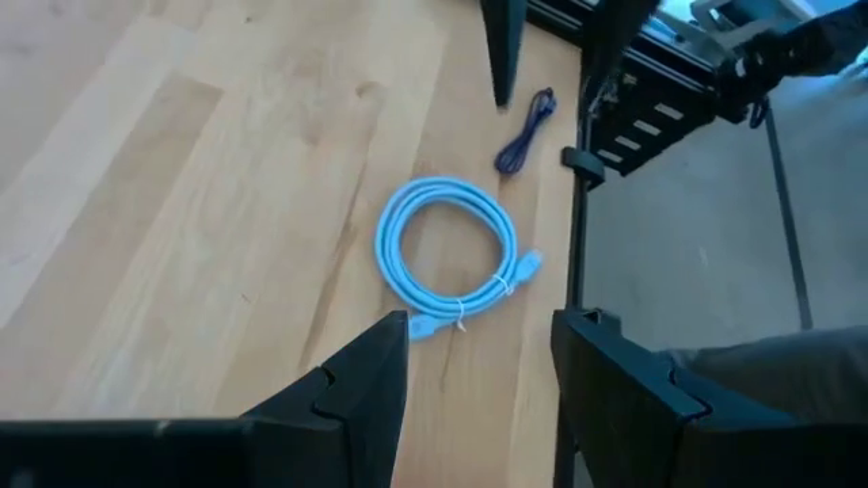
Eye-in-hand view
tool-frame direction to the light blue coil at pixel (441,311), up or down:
down
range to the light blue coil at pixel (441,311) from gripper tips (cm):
27.5
